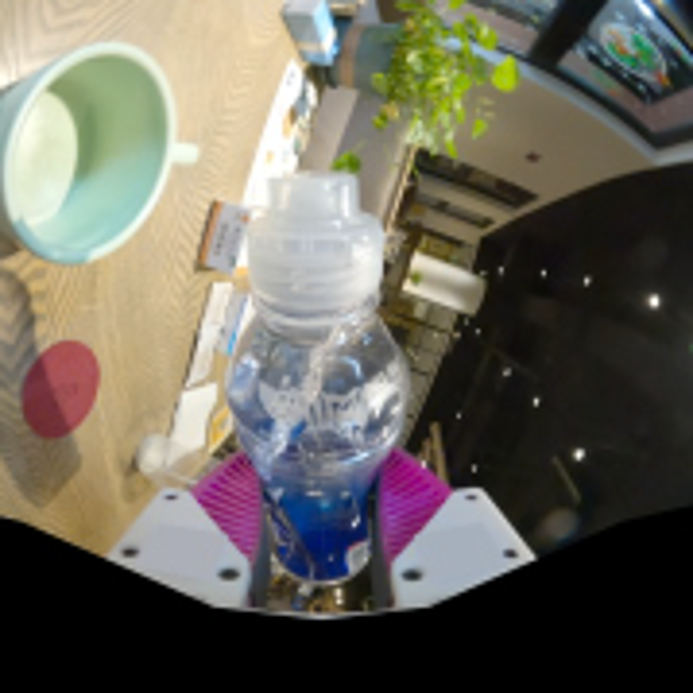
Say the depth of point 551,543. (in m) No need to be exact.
2.3

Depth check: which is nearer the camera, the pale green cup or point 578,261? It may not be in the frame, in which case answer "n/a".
pale green cup

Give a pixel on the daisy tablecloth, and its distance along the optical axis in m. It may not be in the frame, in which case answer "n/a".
n/a

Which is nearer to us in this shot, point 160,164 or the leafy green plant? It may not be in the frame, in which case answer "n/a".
point 160,164

